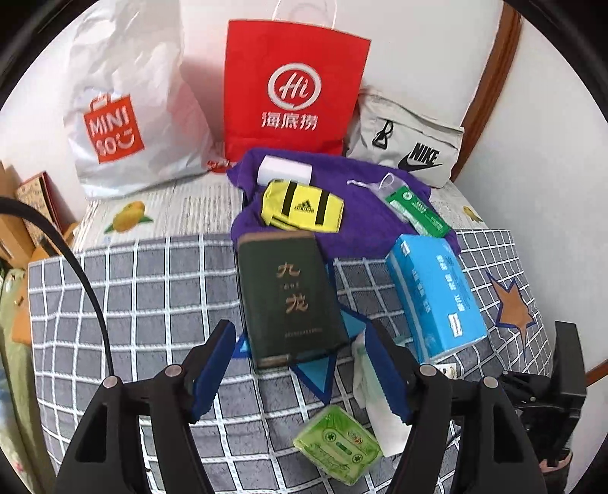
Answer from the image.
Q: How far away from the viewer does the point at 446,89 sit? Reply in plain English.
A: Estimated at 43.6 centimeters.
Q: How far away from the viewer does the point at 279,374 sit? Reply in plain English.
A: Estimated at 21.1 centimeters.
Q: How far away from the viewer does the point at 394,440 sit? Reply in plain English.
A: Estimated at 15.1 centimeters.
Q: How far away from the viewer does the point at 354,407 sit? Reply in plain English.
A: Estimated at 19.6 centimeters.
Q: How far away from the viewer does the point at 288,151 sit? Reply in plain English.
A: Estimated at 38.3 centimeters.
Q: How far away from the viewer does the point at 453,339 sit? Reply in plain English.
A: Estimated at 19.9 centimeters.
Q: Compute the norm of the vector from the point at 288,151 to the point at 216,84. Reply in plain English.
A: That's roughly 23.4 centimeters.
Q: does the point at 216,84 exceed 15 centimeters in distance from the camera
A: yes
